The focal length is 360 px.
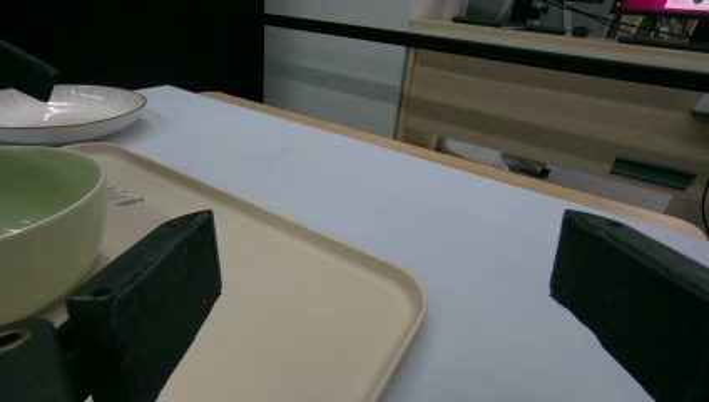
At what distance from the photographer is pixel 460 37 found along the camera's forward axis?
1.197 metres

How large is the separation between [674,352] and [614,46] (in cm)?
130.2

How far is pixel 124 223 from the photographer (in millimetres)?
273

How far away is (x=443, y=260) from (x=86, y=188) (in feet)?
0.803

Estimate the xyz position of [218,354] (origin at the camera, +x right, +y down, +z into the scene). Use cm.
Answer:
(-6.9, 7.8, 18.3)

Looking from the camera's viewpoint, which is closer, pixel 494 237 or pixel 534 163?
pixel 494 237

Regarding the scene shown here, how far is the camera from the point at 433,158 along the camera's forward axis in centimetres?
50.7

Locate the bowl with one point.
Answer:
(42, 218)

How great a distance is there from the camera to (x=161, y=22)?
3.791 feet

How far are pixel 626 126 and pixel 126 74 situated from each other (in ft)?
5.085

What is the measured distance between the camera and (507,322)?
0.726 ft

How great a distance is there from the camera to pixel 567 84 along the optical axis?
3.765ft

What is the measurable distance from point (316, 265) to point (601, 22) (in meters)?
1.854

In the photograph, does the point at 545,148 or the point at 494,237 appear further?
the point at 545,148

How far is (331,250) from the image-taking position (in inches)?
10.25

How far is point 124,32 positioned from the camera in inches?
42.22

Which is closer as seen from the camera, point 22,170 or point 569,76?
point 22,170

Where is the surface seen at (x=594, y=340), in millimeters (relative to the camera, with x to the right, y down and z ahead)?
(143, 83, 214)

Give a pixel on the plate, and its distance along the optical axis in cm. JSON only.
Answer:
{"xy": [76, 104], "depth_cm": 48.2}
